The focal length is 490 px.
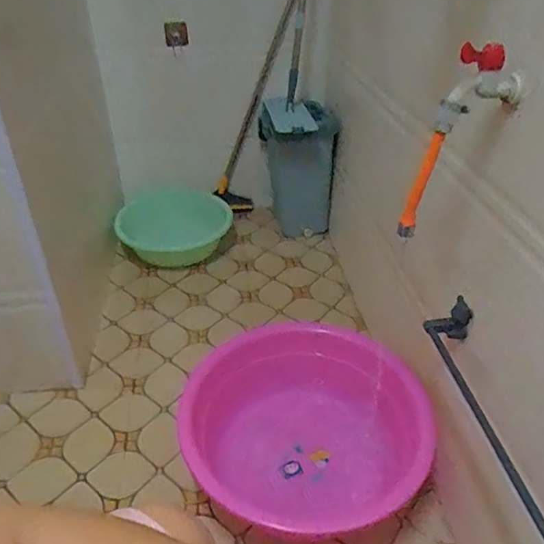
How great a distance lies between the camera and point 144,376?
1163mm

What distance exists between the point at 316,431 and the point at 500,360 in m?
0.42

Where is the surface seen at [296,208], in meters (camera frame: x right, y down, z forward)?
(0.078, -0.203, 1.582)

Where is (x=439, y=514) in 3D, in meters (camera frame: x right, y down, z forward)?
(0.291, 0.423, 0.867)

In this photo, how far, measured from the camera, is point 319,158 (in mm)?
1493

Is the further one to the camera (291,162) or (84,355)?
(291,162)

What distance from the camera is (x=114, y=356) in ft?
3.98

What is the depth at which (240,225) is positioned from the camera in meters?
1.64

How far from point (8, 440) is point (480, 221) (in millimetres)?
1005

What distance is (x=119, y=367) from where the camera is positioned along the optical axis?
1.20 meters

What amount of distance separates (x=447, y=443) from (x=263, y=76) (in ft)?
3.49

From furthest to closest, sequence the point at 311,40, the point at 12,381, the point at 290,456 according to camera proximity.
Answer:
the point at 311,40
the point at 12,381
the point at 290,456

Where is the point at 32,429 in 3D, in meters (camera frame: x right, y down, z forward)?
(-0.511, 0.336, 1.050)

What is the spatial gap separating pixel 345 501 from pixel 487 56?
0.76m

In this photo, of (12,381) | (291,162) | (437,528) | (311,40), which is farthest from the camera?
(291,162)

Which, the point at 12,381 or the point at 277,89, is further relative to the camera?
the point at 277,89

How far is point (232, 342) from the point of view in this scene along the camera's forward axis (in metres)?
1.03

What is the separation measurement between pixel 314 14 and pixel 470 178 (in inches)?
32.69

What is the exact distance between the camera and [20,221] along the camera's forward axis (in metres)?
0.90

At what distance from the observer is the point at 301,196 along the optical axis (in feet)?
5.13

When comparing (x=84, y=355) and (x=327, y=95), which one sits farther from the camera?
(x=327, y=95)

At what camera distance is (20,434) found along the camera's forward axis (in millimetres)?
1045

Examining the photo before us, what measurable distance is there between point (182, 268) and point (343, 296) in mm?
478
